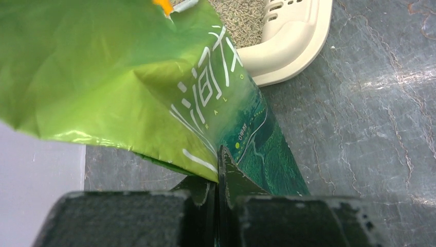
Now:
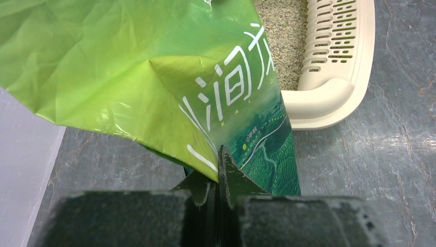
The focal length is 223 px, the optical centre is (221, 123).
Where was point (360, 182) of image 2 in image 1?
[349, 126]
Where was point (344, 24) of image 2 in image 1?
out of view
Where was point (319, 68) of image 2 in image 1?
[276, 15]
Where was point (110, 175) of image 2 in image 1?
[127, 162]
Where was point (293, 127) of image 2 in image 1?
[259, 83]
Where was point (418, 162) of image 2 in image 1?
[410, 92]
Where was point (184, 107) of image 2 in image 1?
moved
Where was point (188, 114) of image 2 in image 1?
moved
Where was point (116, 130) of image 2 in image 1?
moved
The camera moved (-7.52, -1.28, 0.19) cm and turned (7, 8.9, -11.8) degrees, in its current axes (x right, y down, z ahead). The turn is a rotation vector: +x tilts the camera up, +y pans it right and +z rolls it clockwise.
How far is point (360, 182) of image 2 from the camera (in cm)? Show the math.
Match in image 1: (349, 126)
Lens distortion: small
With the camera's turn undone = (349, 126) rotated by (-7, -8.9, 11.8) degrees = (302, 173)
Parallax in x = 302 - 360 = -58 px
Pixels from centre = 302 - 221 = 81 px
Depth = (focal length · move right - pixels from centre · move ahead) / parallax = (223 · (-7.52) - 81 · 0.19) / (-58) = (-1676.96 - 15.39) / (-58) = -1692.35 / (-58) = 29.2 cm
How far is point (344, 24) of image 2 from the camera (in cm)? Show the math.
Match in image 1: out of view, so can't triangulate
Depth by eye ≈ 26.9 cm
